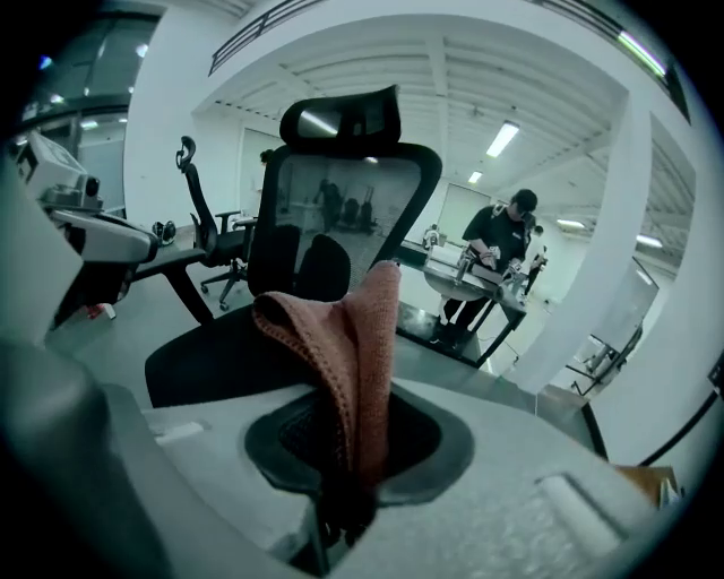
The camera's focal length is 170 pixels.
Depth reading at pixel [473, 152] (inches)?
102.0 inches

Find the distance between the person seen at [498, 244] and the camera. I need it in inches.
43.7 inches

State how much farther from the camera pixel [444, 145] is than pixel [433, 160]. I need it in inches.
90.2 inches

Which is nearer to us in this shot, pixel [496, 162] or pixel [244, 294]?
Pixel [244, 294]

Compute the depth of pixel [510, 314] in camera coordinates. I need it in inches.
35.3 inches

